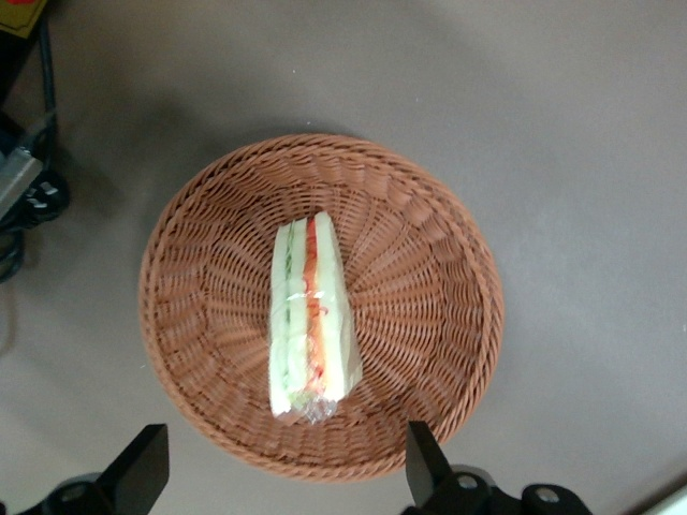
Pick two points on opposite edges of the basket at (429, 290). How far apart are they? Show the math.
Physical size ≈ 28.6 cm
Edge pixels: (170, 395), (471, 219)
Apparent size = √((471 - 170)² + (395 - 219)²) = 349 px
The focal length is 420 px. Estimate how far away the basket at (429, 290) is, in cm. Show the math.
Distance from the camera = focal length × physical size / apparent size = 420 × 28.6 / 349 = 34.4 cm
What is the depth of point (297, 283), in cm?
29.7
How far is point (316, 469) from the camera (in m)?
0.36
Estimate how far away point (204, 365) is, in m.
0.38
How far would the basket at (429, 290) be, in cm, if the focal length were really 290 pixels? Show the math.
Distance from the camera = focal length × physical size / apparent size = 290 × 28.6 / 349 = 23.8 cm
